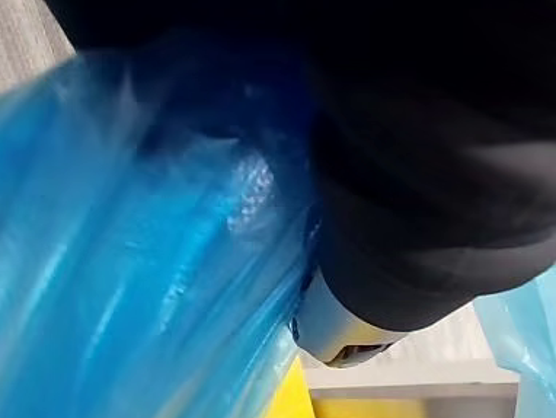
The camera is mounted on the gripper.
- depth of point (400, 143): 70 millimeters
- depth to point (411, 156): 70 millimeters
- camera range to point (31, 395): 123 millimeters
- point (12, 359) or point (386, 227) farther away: Point (12, 359)
